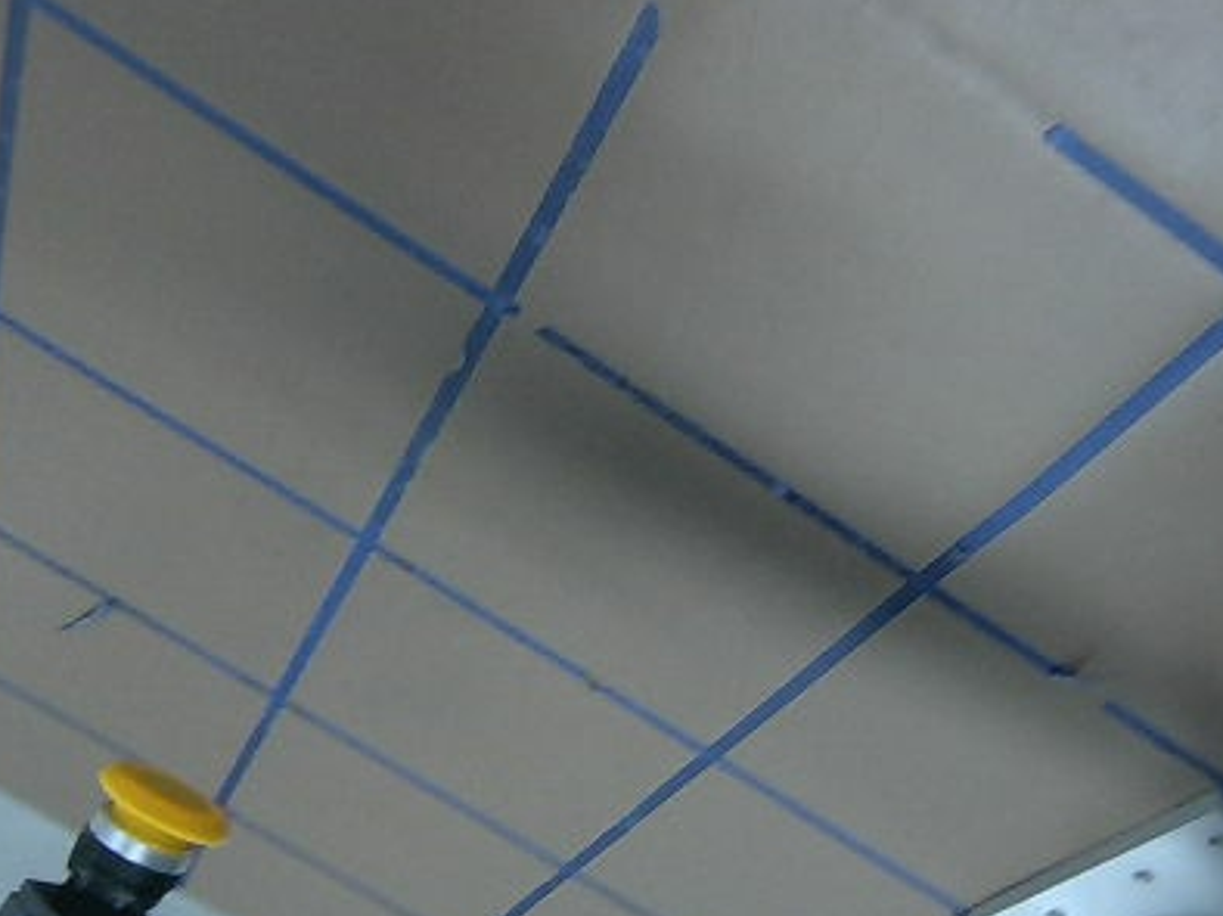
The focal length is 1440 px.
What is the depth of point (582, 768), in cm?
94.0
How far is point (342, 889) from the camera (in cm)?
121.3
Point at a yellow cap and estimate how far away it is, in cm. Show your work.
Location: (156, 805)
Edge pixels: (100, 774), (214, 843)
Apparent span = sqrt((214 - 100)^2 + (843 - 774)^2) = 133 px
True span ≈ 4.9 cm
Depth = focal length * true span / apparent span = 1440 * 4.9 / 133 = 53.1 cm
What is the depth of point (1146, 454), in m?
0.599
